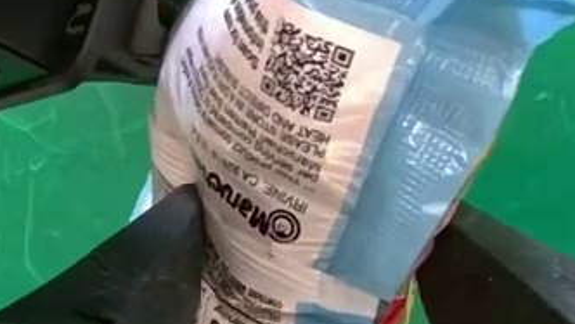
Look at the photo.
[request] Pick the farther one: the point at 298,212 or the point at 553,227.
a) the point at 298,212
b) the point at 553,227
[reply] b
[request] Which one's nearer, the point at 425,122 or the point at 428,312?
a) the point at 425,122
b) the point at 428,312
[reply] a
[request] depth of the point at 279,87
a) 3.3 inches
b) 5.0 inches
c) 2.1 inches
d) 7.5 inches
[reply] a
